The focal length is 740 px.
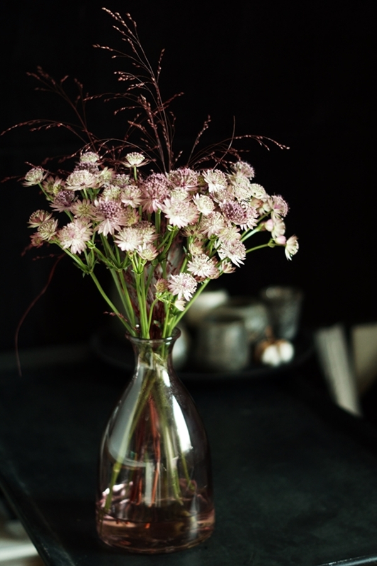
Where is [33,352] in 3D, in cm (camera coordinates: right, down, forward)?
(-30, 14, 146)

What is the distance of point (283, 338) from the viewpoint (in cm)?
144

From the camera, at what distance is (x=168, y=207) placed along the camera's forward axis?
69 cm

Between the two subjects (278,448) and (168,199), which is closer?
(168,199)

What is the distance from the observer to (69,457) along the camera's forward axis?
3.53ft

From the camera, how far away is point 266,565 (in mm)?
793

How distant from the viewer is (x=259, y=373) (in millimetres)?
1279

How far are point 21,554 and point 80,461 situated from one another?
0.15m

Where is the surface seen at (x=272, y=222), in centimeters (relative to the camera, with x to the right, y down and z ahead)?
(9, -6, 78)

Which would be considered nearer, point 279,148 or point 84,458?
point 84,458

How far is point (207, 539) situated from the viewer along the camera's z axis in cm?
84

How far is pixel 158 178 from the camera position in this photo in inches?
28.1

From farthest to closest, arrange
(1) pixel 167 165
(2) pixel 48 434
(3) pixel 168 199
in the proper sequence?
(1) pixel 167 165
(2) pixel 48 434
(3) pixel 168 199

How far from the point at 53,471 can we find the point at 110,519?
0.79 feet

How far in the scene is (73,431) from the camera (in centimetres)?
116

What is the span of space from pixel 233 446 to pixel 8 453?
334mm

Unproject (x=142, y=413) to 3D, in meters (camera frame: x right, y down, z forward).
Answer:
(-0.05, 0.14, 0.79)

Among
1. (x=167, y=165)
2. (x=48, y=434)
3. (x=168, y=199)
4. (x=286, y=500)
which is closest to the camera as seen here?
(x=168, y=199)

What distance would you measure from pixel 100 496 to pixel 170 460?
10 centimetres

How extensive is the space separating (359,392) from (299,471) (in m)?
0.78

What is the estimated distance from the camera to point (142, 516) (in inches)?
31.3

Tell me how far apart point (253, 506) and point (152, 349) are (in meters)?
0.27

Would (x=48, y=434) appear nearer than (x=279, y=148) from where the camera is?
Yes
